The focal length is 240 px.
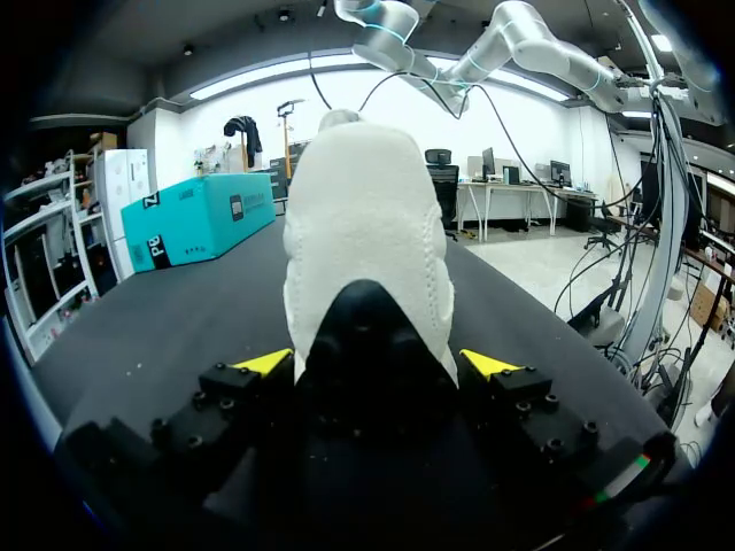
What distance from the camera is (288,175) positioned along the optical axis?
7.621ft

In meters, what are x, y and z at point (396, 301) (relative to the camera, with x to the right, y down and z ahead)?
(0.006, 0.008, 0.064)

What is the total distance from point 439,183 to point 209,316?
8.010ft

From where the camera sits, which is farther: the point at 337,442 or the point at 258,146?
the point at 258,146

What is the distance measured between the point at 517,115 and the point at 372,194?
4.295 meters

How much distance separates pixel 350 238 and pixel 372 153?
0.024 meters

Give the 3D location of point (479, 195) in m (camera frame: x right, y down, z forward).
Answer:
(1.491, -1.043, 3.050)

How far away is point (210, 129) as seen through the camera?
2.515 metres

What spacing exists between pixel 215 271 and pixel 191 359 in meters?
0.221

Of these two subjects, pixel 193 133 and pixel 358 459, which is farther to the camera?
pixel 193 133

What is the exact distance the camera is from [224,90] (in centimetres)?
222.4

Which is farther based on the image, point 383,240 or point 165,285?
point 165,285

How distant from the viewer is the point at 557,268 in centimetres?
197.5

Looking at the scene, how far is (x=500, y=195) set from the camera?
3.163 metres

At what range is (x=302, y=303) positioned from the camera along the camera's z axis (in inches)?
2.75

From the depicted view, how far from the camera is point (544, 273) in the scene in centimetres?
189.0

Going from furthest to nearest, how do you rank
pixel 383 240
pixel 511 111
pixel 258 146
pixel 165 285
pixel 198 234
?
pixel 511 111, pixel 258 146, pixel 198 234, pixel 165 285, pixel 383 240

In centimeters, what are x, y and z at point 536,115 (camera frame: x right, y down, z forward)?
(276.2, -261.0, 273.7)

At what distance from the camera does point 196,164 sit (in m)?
2.717

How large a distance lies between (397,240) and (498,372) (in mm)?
61

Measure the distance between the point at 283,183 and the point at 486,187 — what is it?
2.590m

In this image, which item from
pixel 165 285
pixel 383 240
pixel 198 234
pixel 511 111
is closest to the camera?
pixel 383 240

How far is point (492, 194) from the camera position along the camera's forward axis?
3.143 meters
